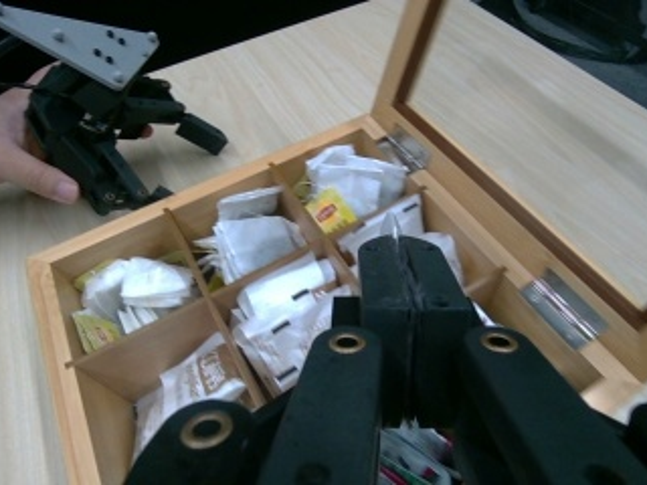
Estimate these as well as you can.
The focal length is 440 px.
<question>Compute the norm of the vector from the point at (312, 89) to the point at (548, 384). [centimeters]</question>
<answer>43.3 cm</answer>
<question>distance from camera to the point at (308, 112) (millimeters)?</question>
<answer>431 mm</answer>
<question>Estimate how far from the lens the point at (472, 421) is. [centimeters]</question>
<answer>7.2 cm</answer>
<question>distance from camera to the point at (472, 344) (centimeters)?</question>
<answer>7.0 cm</answer>
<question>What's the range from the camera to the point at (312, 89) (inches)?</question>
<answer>17.8 in</answer>
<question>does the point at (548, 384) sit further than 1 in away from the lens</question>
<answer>Yes</answer>
